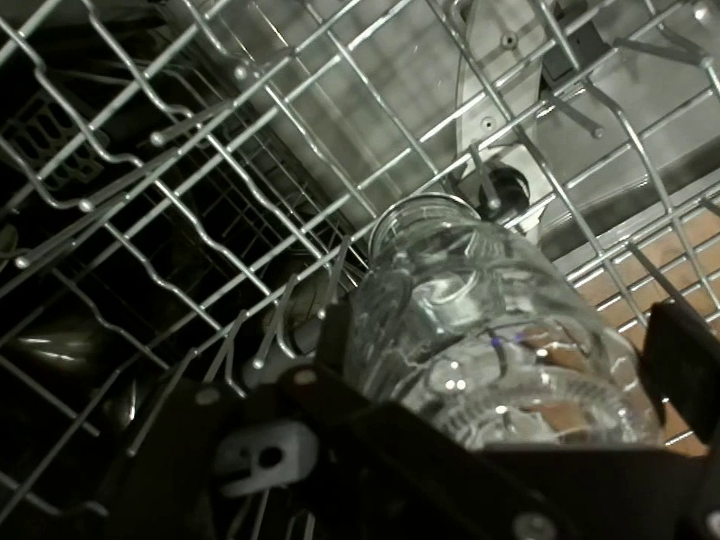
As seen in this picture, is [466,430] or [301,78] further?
[301,78]

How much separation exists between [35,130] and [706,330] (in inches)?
21.67

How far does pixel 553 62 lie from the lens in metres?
0.277

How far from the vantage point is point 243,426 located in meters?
0.112

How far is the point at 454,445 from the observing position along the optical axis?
86mm

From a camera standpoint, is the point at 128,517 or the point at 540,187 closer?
the point at 128,517

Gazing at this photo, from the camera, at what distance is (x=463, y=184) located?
30.7cm

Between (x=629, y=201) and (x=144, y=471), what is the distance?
2.348 feet

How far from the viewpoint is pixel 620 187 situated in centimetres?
68.3

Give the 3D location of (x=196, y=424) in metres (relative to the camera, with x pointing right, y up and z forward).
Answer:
(-0.029, -0.028, 0.101)

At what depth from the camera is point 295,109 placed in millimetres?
696

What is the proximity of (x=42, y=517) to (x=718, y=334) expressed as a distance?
0.388 meters

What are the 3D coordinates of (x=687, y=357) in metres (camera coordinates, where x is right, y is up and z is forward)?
(0.083, -0.022, 0.133)

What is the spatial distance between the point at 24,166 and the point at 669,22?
331 mm

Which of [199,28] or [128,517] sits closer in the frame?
[128,517]

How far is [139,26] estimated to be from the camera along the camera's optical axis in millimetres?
637

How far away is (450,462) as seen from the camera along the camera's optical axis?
8.2 cm

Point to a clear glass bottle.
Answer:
(472, 314)
